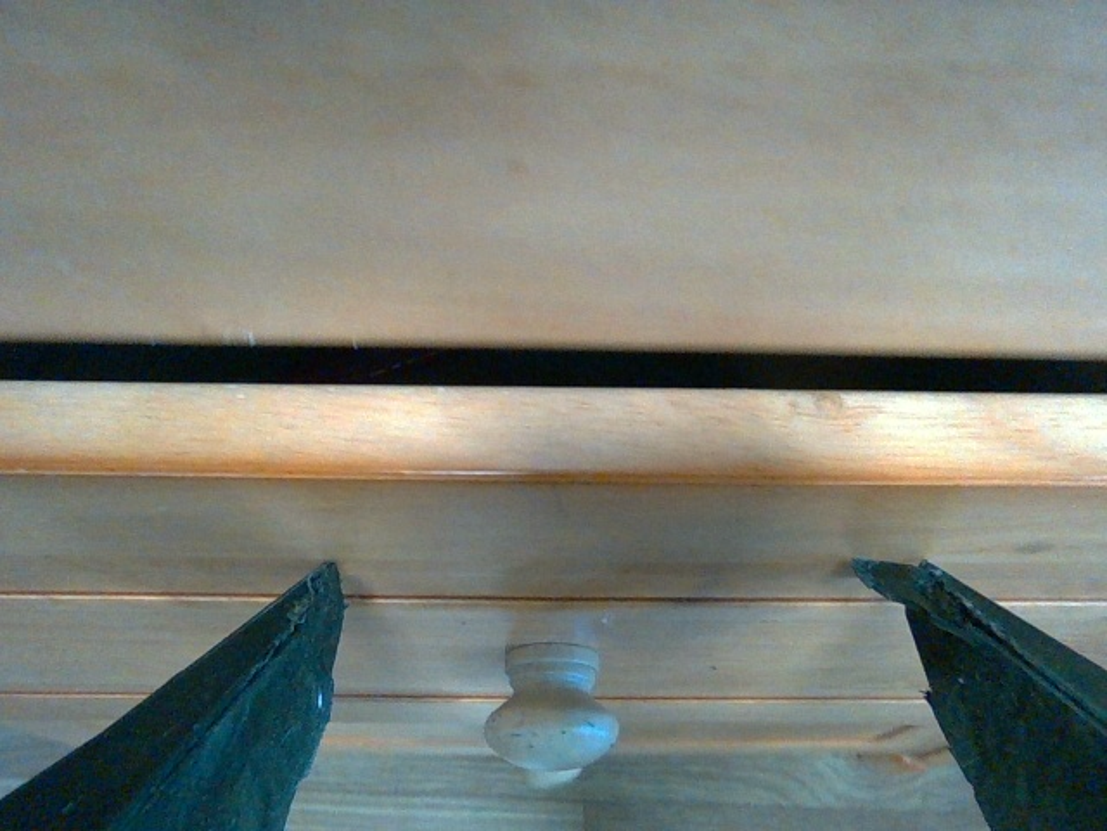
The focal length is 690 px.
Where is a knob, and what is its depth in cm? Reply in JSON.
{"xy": [550, 710], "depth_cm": 10.6}
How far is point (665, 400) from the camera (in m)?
0.073
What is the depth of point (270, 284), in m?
0.070
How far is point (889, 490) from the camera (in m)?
0.083
